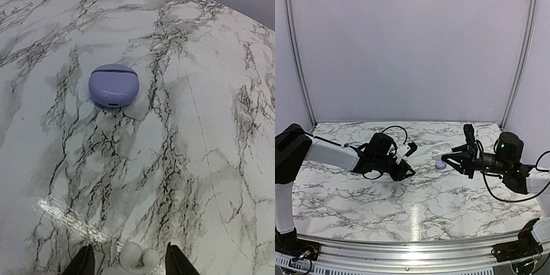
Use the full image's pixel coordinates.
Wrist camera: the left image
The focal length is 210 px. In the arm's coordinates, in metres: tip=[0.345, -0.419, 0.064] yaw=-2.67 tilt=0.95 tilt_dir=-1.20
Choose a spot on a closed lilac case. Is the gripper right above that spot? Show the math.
Closed lilac case: pixel (113, 85)
Where the gripper would land: (121, 255)
Gap right in the image ≈ -0.009 m
Gap up in the image ≈ 0.141 m
Image right, in the arm's axes = (cos(yaw), sin(yaw)) = (cos(-2.67), sin(-2.67)) = (-0.891, -0.454)
Image up, in the arm's axes = (-sin(yaw), cos(yaw)) = (0.454, -0.891)
Move = gap right × image right + gap up × image up = -0.009 × (-0.891, -0.454) + 0.141 × (0.454, -0.891) = (0.072, -0.122) m
Goal = tip + move = (0.345, -0.419) + (0.072, -0.122) = (0.417, -0.541) m
Length of the move = √(0.072² + (-0.122)²) = 0.142 m
Lined up (within 0.02 m)? 0.142 ≥ 0.02, so no
